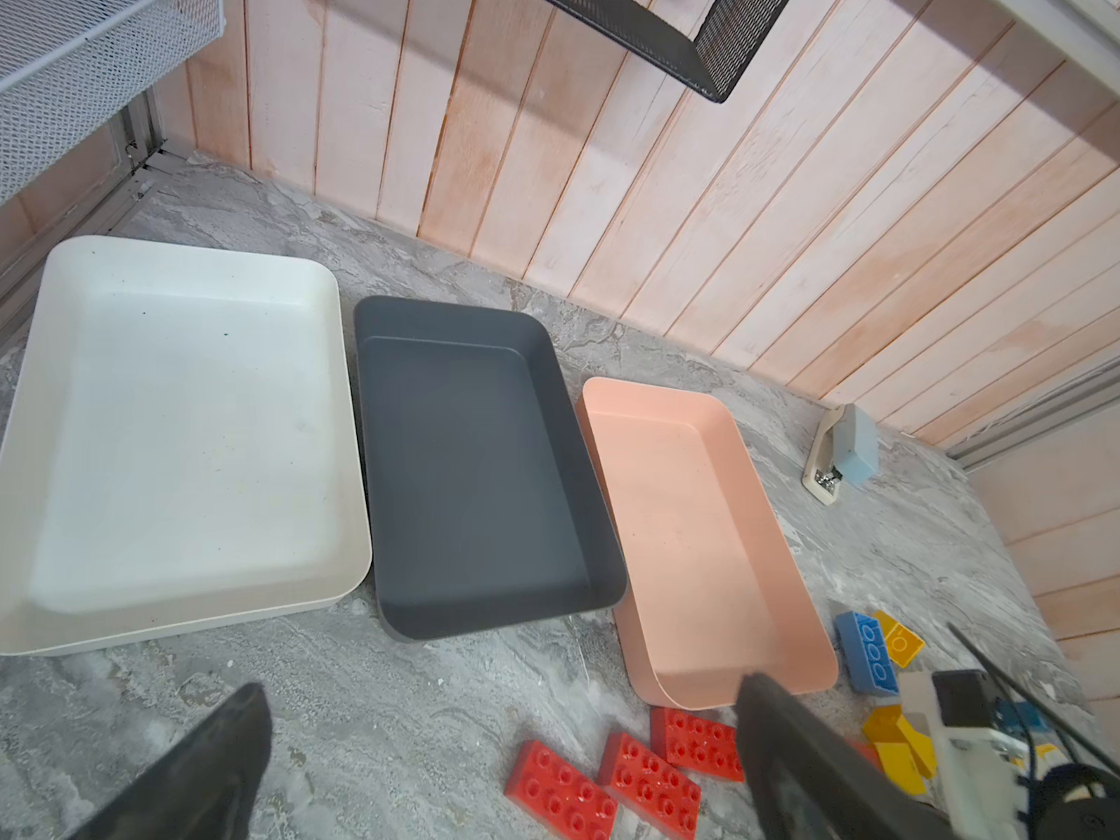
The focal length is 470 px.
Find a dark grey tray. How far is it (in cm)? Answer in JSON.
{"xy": [496, 546], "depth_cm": 37.0}
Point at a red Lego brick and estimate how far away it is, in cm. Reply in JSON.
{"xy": [641, 780], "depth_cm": 30.9}
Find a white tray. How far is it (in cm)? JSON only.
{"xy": [177, 511], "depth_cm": 30.3}
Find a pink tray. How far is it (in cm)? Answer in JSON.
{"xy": [716, 616], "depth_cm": 41.0}
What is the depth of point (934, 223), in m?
0.52
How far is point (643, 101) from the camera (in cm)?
45.4
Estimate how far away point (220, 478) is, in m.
0.32
